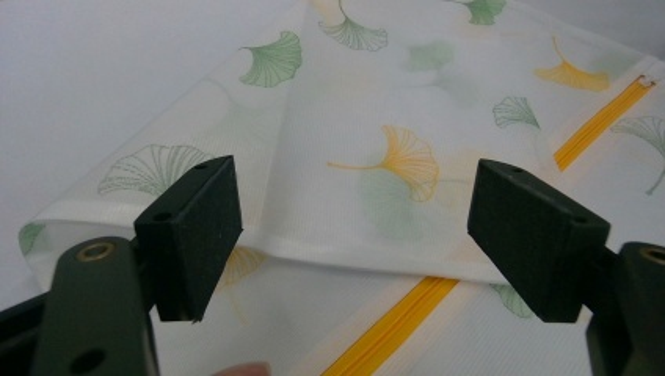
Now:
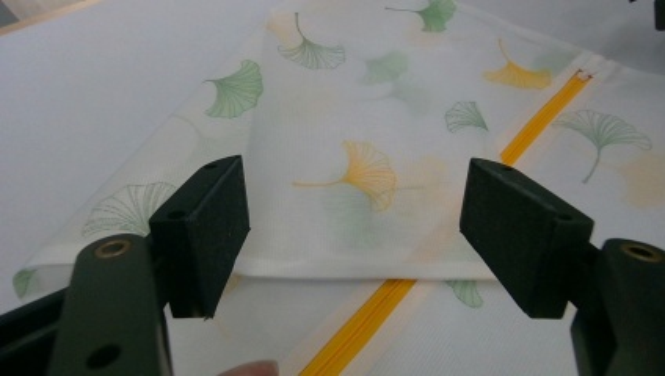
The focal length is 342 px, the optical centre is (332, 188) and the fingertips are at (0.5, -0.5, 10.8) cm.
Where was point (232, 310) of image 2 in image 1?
[254, 294]
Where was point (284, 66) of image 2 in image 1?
[324, 42]
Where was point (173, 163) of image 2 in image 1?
[201, 128]
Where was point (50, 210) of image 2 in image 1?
[67, 164]
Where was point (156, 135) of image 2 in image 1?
[185, 97]
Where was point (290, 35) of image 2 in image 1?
[332, 12]
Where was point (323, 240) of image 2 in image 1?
[357, 227]
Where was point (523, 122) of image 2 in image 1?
[578, 124]
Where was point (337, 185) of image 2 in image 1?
[375, 170]
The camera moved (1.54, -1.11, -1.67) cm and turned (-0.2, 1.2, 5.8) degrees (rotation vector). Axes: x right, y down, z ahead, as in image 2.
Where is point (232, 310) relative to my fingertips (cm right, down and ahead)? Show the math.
Match in image 1: (254, 294)
Lens distortion: small
Without the rotation = (254, 294) rotated by (0.2, -1.2, -5.8) degrees = (258, 301)
Shift in x = 258 - 232 = 26 px
Pixels from centre = 258 - 332 = -74 px
Depth = (focal length × move right - pixels from centre × move ahead) / shift = (342 × 1.54 - (-74) × (-1.67)) / 26 = (526.68 - 123.58) / 26 = 403.1 / 26 = 15.5 cm
Right of the camera = (x - centre x) × depth / focal length = (232 - 332) × 15.5 / 342 = -4.5 cm
Down from the camera = (y - centre y) × depth / focal length = (310 - 188) × 15.5 / 342 = 5.5 cm
Offset = (right, down, depth) - fingertips = (-4.5, 5.5, 15.5) - (0.5, -0.5, 10.8) = (-5.0, 6.0, 4.7) cm
Would the fingertips close on that exact spot? no
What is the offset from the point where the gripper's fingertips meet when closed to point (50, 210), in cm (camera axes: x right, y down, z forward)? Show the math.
Match in image 1: (67, 164)
Lens distortion: small
Without the rotation = (67, 164) rotated by (0.2, -1.2, -5.8) degrees = (54, 190)
Shift in y = 190 - 210 = -20 px
Pixels from centre = 190 - 188 = 2 px
Depth = (focal length × move down - pixels from centre × move ahead) / shift = (342 × (-1.11) - 2 × (-1.67)) / (-20) = (-379.62 - (-3.34)) / (-20) = -376.28 / (-20) = 18.8 cm
Right of the camera ≈ -15.7 cm
Down from the camera ≈ 1.3 cm
Offset = (right, down, depth) - fingertips = (-15.7, 1.3, 18.8) - (0.5, -0.5, 10.8) = (-16.2, 1.8, 8.0) cm
Would the fingertips close on that exact spot? no
